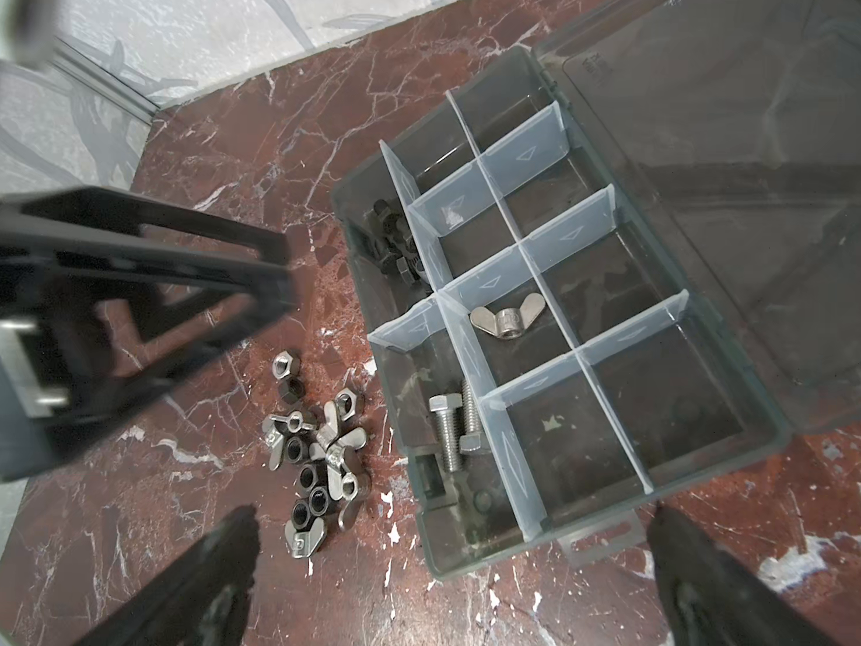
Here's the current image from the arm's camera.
Along the camera's axes, how far is it from the dark-grey organizer box seen at column 738, row 164 to the black nut seen at column 290, row 391 in each of left/right, up/down and forward/back?
(1) 13 inches to the left / 6 inches up / 4 inches forward
(2) 13 inches to the right / 6 inches down / 4 inches forward
(3) 13 inches to the right / 6 inches up / 4 inches forward
(4) 13 inches to the left / 6 inches down / 4 inches forward
4

Which direction, right or left, takes the gripper closer to the lid?
(1) right
(2) left
1

In relation to the screw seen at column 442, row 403, is the dark-grey organizer box seen at column 738, row 164 right or left in the image?
(1) right
(2) left
1

In the frame, which way do you look from the screw to find the dark-grey organizer box seen at column 738, row 164: down or up?
(1) up
(2) down
1

